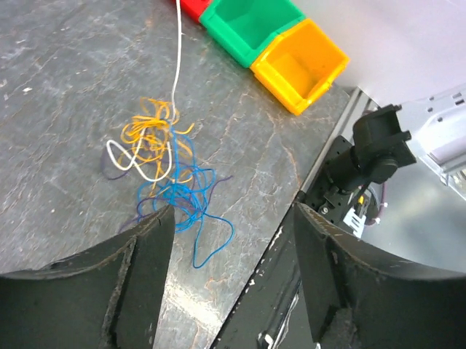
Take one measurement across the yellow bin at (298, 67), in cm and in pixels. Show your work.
Real span ≈ 12.4 cm
Edges: (274, 39), (326, 91)
Apparent span = sqrt((326 - 274)^2 + (91 - 39)^2) = 74 px
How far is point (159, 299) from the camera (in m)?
0.119
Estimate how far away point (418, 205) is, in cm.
58.0
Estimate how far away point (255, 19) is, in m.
0.613
